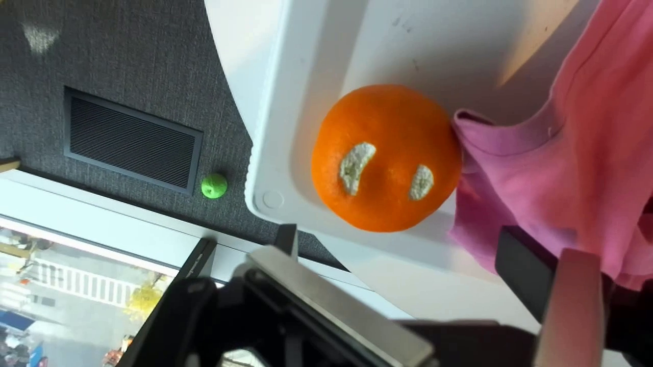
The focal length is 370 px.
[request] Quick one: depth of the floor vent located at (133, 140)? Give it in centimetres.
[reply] 121.7 centimetres
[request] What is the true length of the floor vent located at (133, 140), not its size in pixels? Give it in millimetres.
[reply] 448 millimetres
